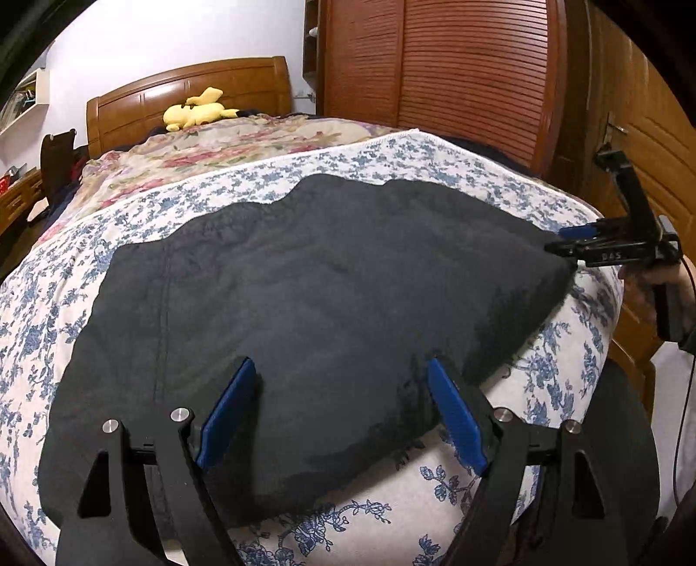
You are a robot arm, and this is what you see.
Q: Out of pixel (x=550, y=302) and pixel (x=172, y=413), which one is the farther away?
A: Between pixel (x=550, y=302) and pixel (x=172, y=413), the object deeper in the scene is pixel (x=550, y=302).
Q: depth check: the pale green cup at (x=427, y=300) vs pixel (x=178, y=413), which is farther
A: There isn't a pale green cup in this view.
